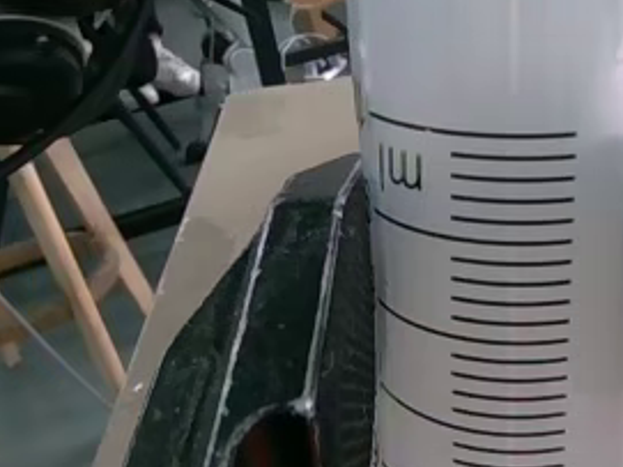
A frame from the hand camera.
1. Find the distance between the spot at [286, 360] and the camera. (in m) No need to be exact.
0.07
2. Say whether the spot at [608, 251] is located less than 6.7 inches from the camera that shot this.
Yep
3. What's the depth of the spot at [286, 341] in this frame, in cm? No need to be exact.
7
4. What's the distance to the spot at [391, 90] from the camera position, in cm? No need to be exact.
8
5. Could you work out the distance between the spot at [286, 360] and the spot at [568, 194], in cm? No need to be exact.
3
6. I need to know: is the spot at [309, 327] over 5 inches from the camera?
Nope
